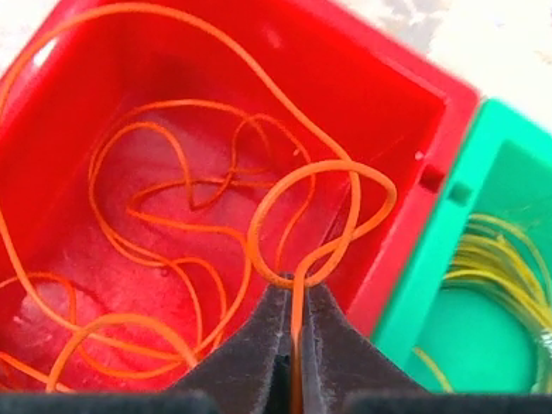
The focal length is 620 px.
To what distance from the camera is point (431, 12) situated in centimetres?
28.7

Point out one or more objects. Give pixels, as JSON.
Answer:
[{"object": "red-orange cable", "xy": [158, 226]}, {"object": "yellow cable coil", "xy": [518, 297]}]

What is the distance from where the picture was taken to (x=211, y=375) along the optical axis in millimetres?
85

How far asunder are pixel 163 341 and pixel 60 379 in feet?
0.124

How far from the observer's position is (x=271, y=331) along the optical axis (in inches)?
4.03

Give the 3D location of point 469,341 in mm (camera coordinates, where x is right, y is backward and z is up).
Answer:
(82, -254, -57)

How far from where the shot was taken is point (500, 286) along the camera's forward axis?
0.821 ft

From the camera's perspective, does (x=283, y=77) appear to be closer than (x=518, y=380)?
Yes

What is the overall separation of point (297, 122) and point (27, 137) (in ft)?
0.326

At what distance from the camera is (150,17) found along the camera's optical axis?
198 mm

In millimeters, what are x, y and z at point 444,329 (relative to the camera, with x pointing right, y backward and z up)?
(70, -253, -51)

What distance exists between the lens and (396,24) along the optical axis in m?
0.281

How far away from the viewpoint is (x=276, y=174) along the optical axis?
0.250 metres

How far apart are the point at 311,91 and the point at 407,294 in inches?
3.27

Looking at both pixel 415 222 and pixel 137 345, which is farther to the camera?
pixel 137 345

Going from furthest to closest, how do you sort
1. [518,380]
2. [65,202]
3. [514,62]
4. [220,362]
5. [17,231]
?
[514,62] > [518,380] > [65,202] > [17,231] > [220,362]

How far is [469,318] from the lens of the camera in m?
0.256

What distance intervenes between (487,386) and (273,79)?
0.154 metres
